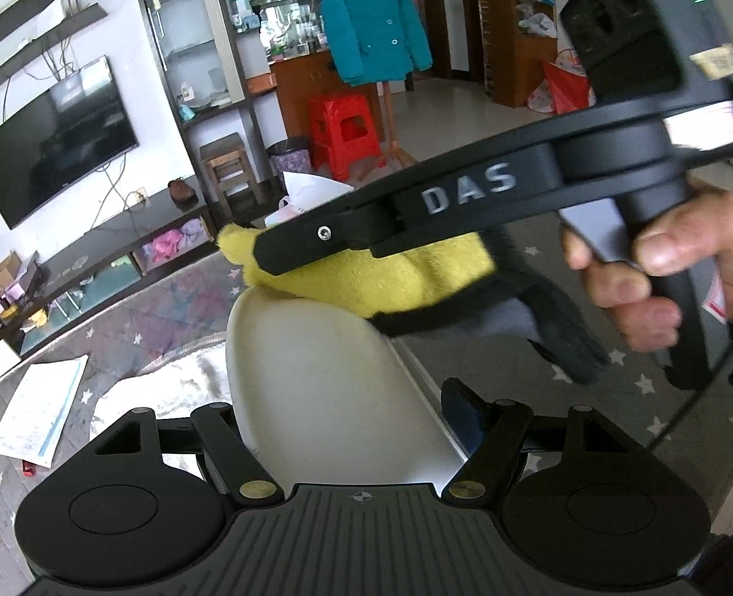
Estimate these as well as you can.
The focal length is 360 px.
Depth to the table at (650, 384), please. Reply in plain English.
Its depth is about 0.9 ft.
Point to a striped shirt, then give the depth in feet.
I don't see the striped shirt anywhere in the frame.
